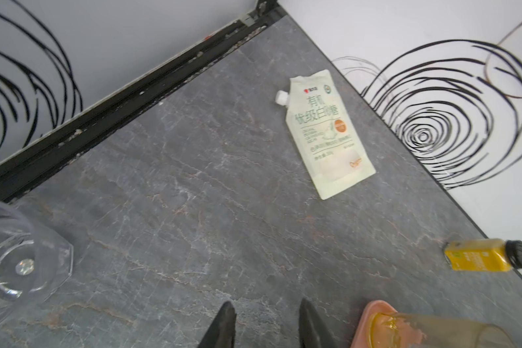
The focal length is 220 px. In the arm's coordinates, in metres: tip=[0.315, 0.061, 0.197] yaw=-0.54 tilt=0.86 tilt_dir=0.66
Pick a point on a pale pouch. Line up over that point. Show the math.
Pale pouch: at (326, 137)
Where the gripper would land: (202, 280)
Gap right in the image ≈ 0.187 m
Gap up in the image ≈ 0.209 m
Image right, in the arm's axes = (cos(yaw), sin(yaw)) = (cos(-0.54), sin(-0.54)) = (0.858, -0.514)
Image up, in the arm's axes = (-sin(yaw), cos(yaw)) = (0.514, 0.858)
Move = gap right * image right + gap up * image up = 0.187 * (0.858, -0.514) + 0.209 * (0.514, 0.858) = (0.268, 0.083) m
Goal = tip + move = (0.315, 0.061) + (0.268, 0.083) = (0.583, 0.144) m
Distance to move = sqrt(0.268^2 + 0.083^2) = 0.281 m
Lined up before moving (within 0.02 m)? 0.281 >= 0.02, so no
